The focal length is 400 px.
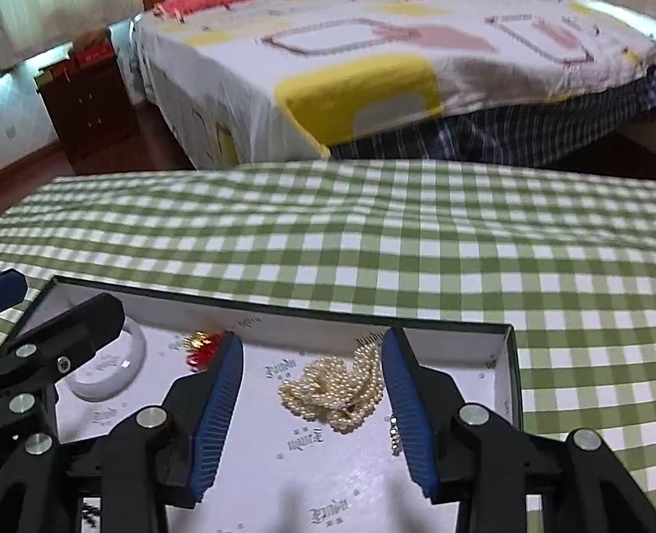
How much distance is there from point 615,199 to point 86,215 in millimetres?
583

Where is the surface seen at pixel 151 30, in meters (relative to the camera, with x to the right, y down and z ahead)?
(-0.732, -0.984, 1.319)

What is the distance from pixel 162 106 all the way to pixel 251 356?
4.656 ft

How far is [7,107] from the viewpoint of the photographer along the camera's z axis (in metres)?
1.625

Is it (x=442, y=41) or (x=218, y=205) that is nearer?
(x=218, y=205)

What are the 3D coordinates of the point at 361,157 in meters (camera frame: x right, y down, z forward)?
(0.042, -0.133, 0.473)

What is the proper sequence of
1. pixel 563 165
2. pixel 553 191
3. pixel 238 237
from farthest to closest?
pixel 563 165
pixel 553 191
pixel 238 237

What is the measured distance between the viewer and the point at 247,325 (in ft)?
0.779

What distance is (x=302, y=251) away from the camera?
0.968 feet

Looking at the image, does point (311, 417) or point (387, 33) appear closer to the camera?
point (311, 417)

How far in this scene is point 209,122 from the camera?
66.4 cm

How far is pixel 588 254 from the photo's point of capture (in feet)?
0.834

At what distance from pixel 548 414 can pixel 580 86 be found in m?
0.737

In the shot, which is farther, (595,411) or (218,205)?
(218,205)

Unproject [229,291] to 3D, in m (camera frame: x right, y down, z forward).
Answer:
(-0.072, 0.019, 0.284)

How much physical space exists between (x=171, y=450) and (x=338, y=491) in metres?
0.133

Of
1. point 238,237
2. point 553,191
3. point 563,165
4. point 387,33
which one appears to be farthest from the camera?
point 563,165

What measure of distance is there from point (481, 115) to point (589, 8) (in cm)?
104.4

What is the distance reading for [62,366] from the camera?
0.325 feet

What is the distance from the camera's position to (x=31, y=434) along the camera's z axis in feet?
0.224

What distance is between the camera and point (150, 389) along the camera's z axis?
0.738 ft

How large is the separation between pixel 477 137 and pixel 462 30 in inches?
10.19

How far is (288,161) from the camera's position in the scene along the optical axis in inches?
17.23
